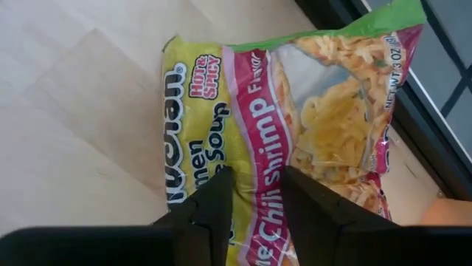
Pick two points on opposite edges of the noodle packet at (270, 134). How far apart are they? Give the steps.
Physical size: about 10.2 cm
Edges: (164, 137), (386, 131)
Size in the image = sqrt((386 - 164)^2 + (137 - 131)^2) = 222 px
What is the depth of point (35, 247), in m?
0.035
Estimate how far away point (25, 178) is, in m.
0.107
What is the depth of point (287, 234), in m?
0.104
